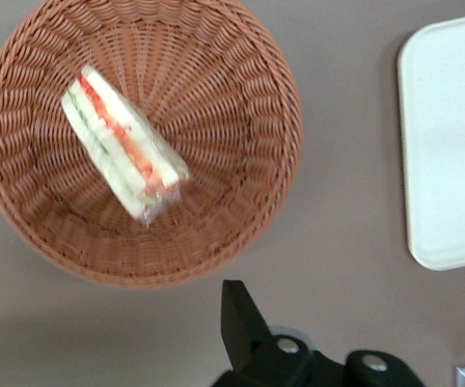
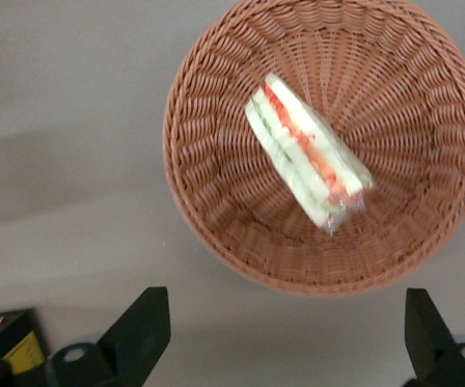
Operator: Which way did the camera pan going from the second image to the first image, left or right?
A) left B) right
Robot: B
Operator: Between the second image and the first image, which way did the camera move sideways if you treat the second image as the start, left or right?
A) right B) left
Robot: A
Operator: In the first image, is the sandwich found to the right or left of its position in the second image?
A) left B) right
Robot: A
